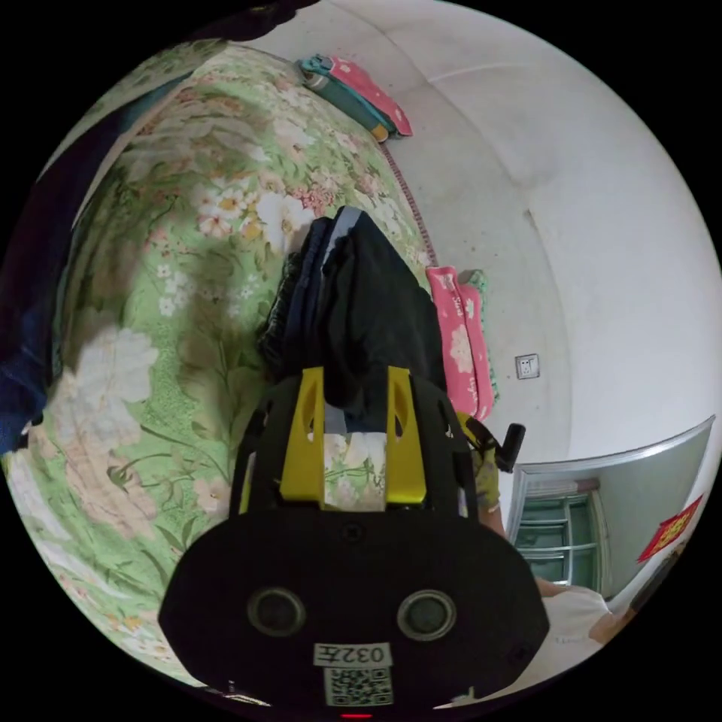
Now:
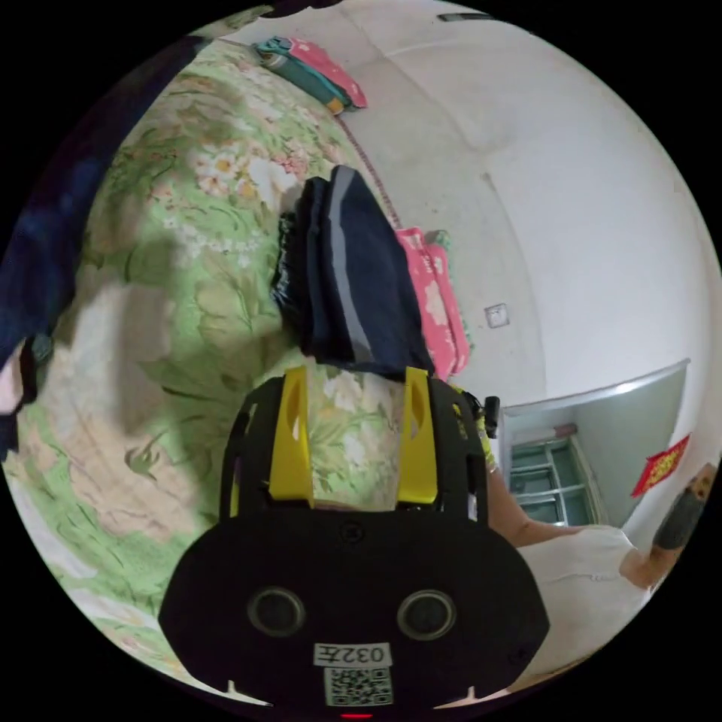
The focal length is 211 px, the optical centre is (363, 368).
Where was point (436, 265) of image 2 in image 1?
[467, 307]
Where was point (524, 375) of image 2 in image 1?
[548, 433]
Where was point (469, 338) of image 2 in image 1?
[495, 387]
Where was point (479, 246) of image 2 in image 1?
[515, 290]
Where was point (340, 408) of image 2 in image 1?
hidden
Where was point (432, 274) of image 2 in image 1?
[462, 318]
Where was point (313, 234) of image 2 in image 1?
[301, 287]
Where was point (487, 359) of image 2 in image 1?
[512, 411]
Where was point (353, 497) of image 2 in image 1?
hidden
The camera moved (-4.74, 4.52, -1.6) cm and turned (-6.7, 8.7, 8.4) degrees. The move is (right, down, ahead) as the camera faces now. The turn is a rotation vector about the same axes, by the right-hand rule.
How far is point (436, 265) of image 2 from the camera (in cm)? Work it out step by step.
Match in image 1: (467, 307)
Lens distortion: too large to triangulate
Estimated depth ≈ 68.0 cm
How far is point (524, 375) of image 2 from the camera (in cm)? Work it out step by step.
Match in image 1: (548, 433)
Lens distortion: too large to triangulate
Estimated depth ≈ 80.2 cm
